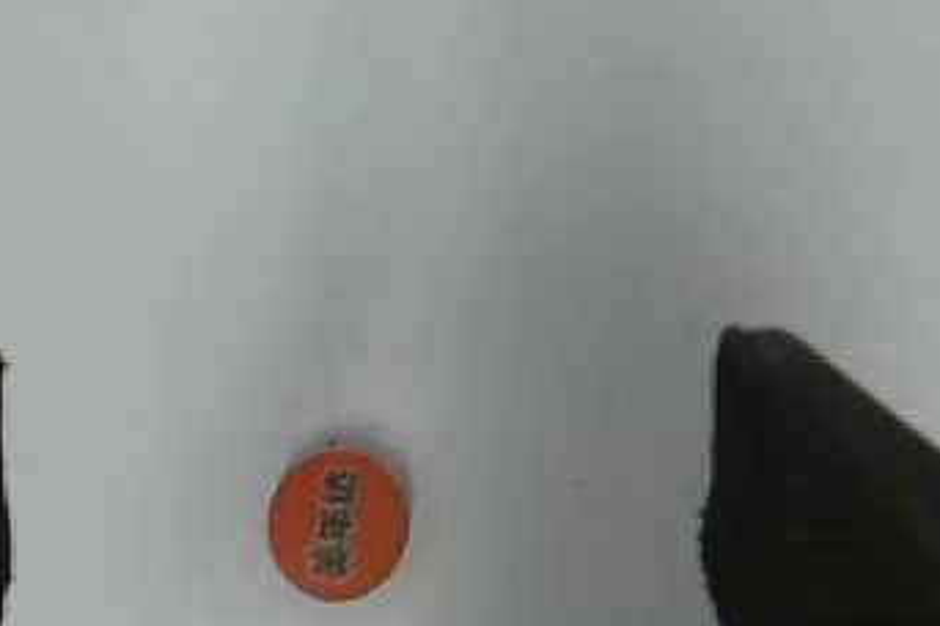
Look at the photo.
The approach-axis offset between the TCP and the small orange cap is 0.12 meters.
